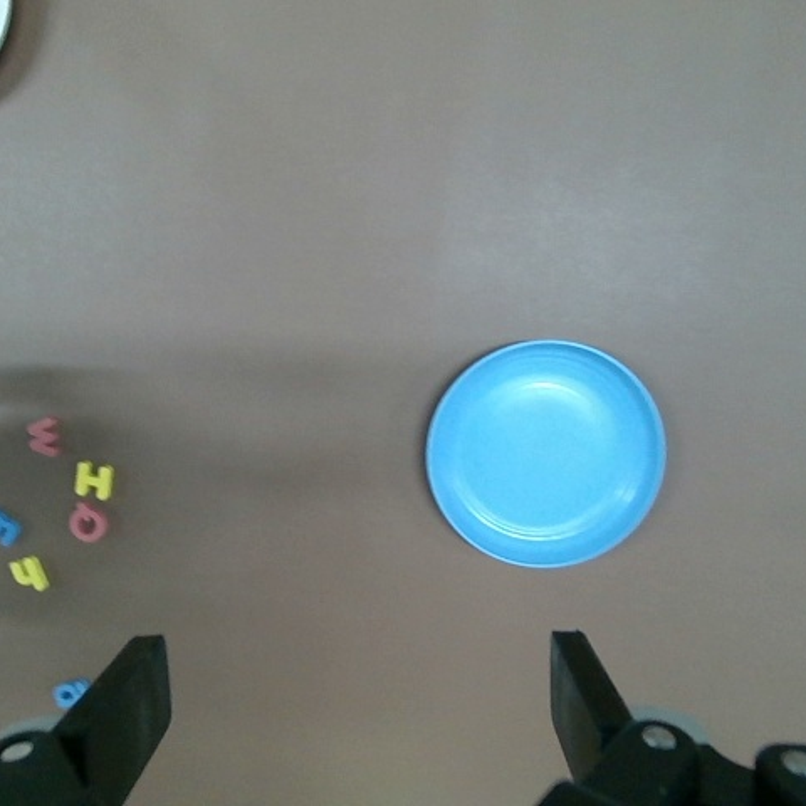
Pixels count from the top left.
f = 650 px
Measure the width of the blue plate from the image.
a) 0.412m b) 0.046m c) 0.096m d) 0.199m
d)
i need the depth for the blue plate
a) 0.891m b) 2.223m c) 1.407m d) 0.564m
d)
